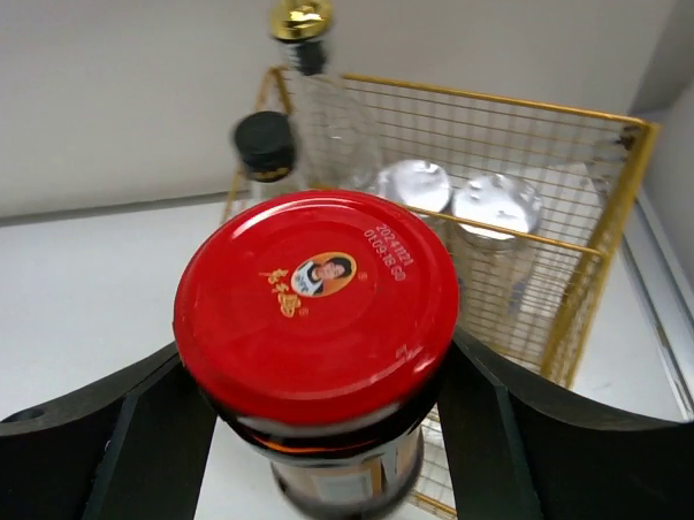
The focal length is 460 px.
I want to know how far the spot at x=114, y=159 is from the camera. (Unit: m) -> around 0.584 m
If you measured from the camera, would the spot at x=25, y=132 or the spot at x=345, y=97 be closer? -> the spot at x=345, y=97
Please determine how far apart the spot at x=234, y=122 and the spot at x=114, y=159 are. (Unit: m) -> around 0.174 m
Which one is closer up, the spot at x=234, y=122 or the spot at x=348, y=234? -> the spot at x=348, y=234
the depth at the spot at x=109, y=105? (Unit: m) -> around 0.519 m
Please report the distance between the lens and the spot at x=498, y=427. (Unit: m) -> around 0.080 m
